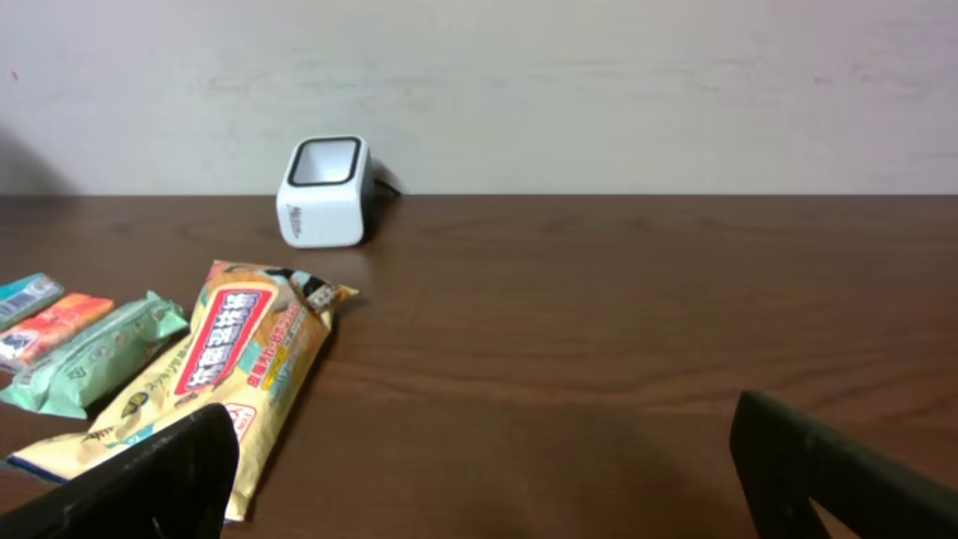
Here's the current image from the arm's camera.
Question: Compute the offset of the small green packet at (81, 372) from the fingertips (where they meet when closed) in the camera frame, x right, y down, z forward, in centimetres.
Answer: (-26.1, 3.5, 22.5)

